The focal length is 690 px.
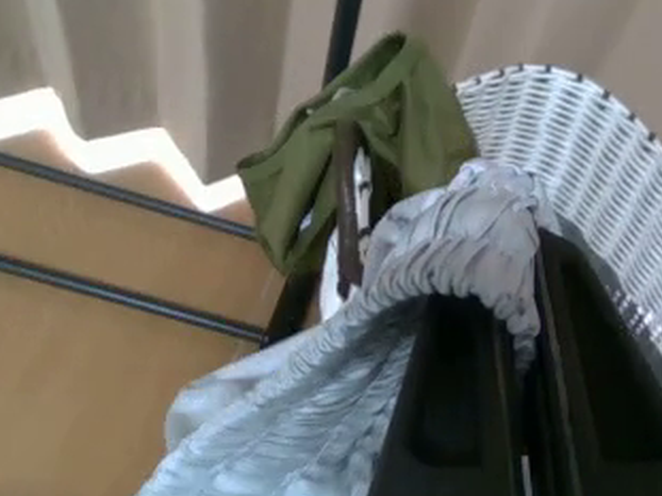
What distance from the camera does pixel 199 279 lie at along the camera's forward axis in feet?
2.894

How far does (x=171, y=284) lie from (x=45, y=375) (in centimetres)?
16.5

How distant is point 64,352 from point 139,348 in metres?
0.075

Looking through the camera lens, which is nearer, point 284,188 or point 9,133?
point 284,188

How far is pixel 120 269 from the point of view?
880mm

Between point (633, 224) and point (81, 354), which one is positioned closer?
point (633, 224)

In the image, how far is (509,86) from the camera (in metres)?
0.667

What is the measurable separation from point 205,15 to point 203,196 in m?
0.230

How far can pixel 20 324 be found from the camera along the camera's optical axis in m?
0.824

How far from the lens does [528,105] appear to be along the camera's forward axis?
0.660m

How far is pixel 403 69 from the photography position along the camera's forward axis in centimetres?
47.3

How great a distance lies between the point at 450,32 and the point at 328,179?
0.356 metres

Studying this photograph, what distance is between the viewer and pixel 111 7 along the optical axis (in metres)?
0.849

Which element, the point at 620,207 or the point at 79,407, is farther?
the point at 79,407

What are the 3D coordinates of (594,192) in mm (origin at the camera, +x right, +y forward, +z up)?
(244, 619, 52)

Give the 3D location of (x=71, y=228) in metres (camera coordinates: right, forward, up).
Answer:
(-0.305, 0.903, 0.021)

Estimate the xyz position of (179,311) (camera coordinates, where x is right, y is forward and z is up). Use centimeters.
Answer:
(-17.0, 84.9, -7.5)

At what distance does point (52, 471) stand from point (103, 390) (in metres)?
0.094

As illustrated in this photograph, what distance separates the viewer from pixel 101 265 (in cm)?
87.8

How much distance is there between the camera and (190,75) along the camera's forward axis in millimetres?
940

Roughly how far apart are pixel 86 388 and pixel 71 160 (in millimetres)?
320
